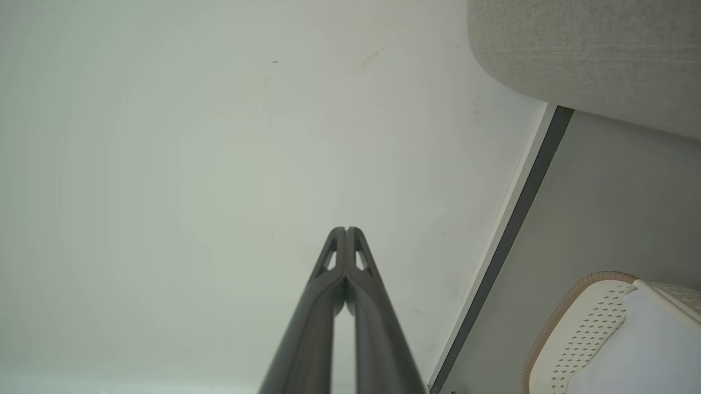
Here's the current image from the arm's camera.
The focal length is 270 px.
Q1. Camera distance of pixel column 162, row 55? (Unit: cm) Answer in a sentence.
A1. It's about 44 cm away.

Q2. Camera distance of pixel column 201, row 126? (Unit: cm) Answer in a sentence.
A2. It's about 50 cm away.

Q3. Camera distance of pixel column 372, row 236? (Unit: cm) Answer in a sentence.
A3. It's about 66 cm away.

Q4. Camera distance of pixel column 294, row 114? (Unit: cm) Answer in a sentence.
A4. It's about 51 cm away.

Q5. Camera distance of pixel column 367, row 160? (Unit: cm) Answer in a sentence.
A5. It's about 56 cm away.

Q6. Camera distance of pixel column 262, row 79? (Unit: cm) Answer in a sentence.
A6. It's about 47 cm away.

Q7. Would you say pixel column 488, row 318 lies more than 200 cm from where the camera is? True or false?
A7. false

